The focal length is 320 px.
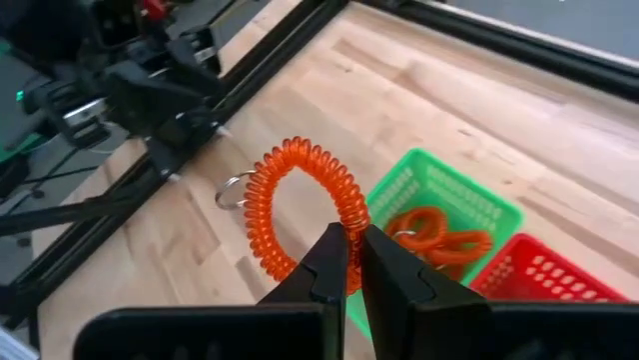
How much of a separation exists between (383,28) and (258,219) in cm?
45.7

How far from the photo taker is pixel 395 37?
0.464 m

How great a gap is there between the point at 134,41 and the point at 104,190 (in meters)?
0.380

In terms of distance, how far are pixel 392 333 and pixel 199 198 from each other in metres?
0.456

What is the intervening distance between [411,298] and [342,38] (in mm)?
513

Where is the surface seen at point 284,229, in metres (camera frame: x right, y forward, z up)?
(-0.049, 0.396, -0.058)

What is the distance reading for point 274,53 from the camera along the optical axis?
547mm

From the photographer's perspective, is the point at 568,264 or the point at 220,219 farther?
the point at 220,219

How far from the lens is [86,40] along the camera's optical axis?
0.982 ft

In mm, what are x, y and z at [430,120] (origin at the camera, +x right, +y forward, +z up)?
(125, 380, 72)

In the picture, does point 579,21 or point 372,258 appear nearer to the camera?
point 372,258

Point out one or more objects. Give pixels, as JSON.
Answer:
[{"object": "small metal ring", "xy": [230, 192]}]

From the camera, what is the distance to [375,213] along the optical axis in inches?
12.46

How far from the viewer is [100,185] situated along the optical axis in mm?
596

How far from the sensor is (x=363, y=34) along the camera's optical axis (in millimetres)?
494

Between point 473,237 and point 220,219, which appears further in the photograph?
point 220,219

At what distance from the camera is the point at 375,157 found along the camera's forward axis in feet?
1.275

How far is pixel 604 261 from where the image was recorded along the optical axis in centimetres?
25.8
